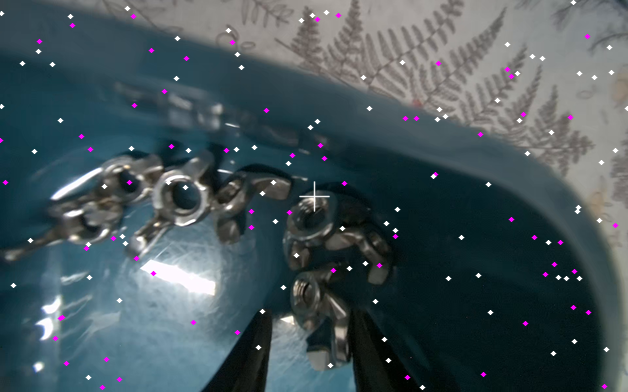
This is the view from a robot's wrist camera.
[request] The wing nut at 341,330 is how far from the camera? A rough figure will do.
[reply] I'd say 3 inches.
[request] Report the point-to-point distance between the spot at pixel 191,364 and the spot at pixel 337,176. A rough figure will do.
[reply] About 4 inches, straight-line.
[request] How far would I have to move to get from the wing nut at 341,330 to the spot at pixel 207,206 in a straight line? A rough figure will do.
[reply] Approximately 3 inches.
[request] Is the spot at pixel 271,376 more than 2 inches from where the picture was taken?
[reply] Yes
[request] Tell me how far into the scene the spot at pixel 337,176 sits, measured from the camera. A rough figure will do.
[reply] It's about 3 inches away.
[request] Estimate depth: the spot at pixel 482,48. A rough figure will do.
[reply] Estimated at 4 inches.
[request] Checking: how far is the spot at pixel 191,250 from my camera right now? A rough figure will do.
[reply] 3 inches.
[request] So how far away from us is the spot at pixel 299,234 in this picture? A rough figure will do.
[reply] It's 3 inches away.
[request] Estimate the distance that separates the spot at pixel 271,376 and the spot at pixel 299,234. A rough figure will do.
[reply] 3 inches
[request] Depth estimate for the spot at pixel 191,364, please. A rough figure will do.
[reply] 4 inches, roughly.
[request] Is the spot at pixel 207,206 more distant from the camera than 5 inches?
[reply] No
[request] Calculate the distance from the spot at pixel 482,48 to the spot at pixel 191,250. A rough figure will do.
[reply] I get 6 inches.
